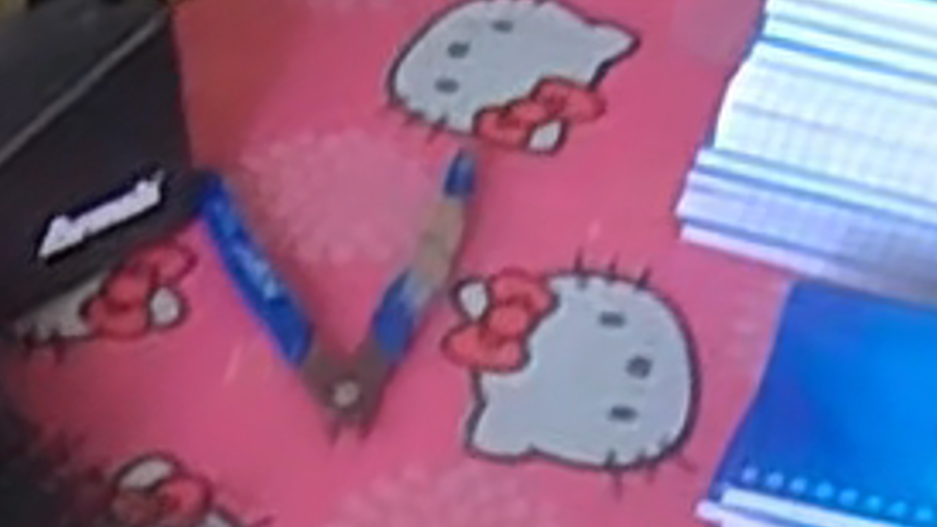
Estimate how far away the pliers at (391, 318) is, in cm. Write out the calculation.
Opposite edges: (195, 206), (474, 206)
Real size parallel to the image plane ≈ 8.3 cm
Apparent size = 474 - 195 = 279 px
Focal length ≈ 2160 px
Distance from the camera = focal length · real size / apparent size = 2160 · 8.3 / 279 = 64.3 cm
